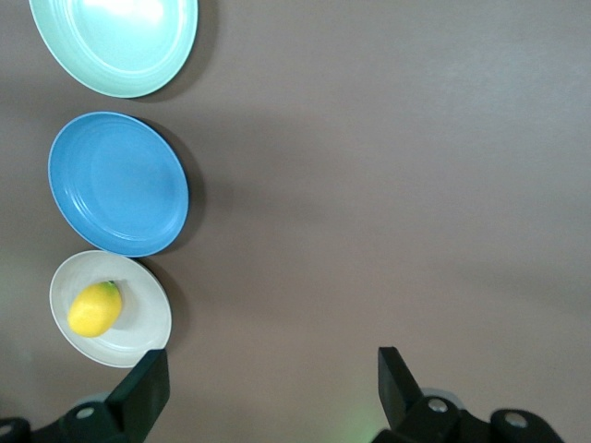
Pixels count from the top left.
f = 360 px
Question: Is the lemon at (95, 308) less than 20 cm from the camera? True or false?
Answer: False.

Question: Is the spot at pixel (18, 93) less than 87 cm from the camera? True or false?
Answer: True.

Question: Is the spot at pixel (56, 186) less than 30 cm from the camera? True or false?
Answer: False.

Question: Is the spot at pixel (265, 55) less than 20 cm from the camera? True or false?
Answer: False.

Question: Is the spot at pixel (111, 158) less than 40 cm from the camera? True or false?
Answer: False.

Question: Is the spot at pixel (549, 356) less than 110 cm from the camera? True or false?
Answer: True.

